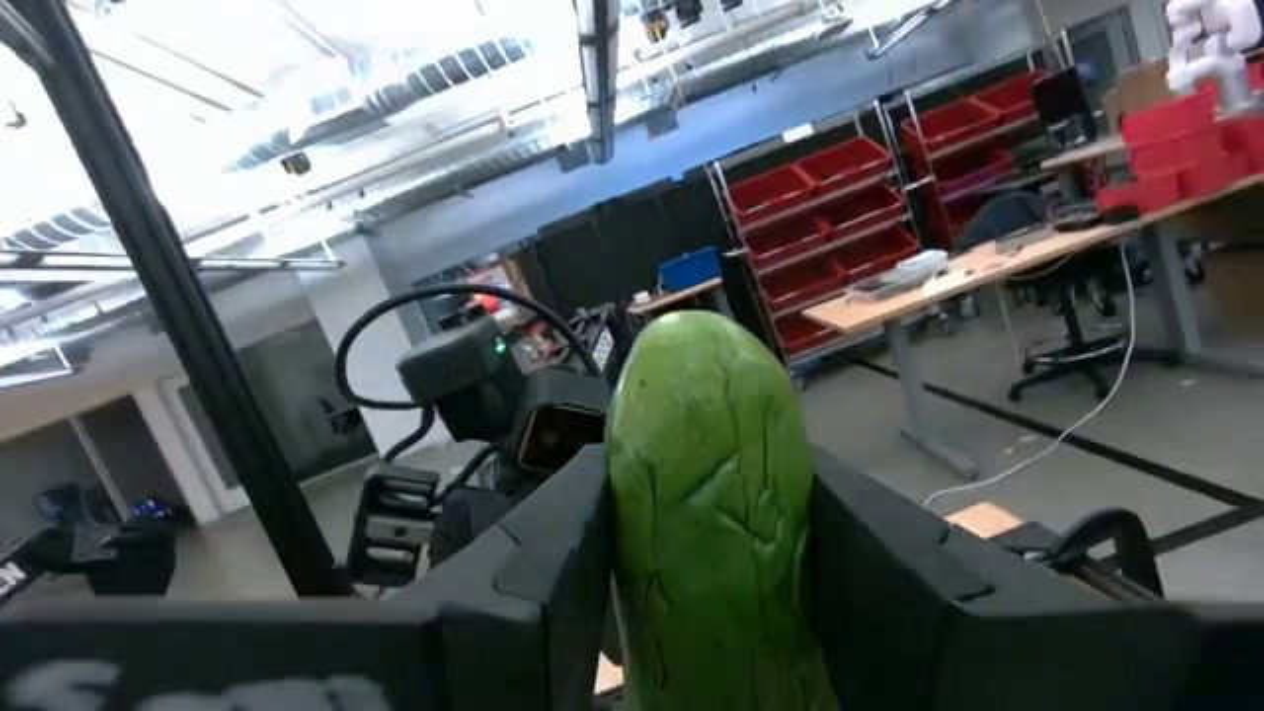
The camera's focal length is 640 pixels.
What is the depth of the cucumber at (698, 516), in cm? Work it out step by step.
Actual span ≈ 2.5 cm
Edge pixels: (618, 525), (806, 505)
Span in the image = √((806 - 618)² + (525 - 505)²) = 189 px
Distance from the camera = focal length × actual span / span in the image = 640 × 2.5 / 189 = 8.5 cm
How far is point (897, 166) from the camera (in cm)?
440.0
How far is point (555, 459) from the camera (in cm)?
34.0
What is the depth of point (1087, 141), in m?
3.695
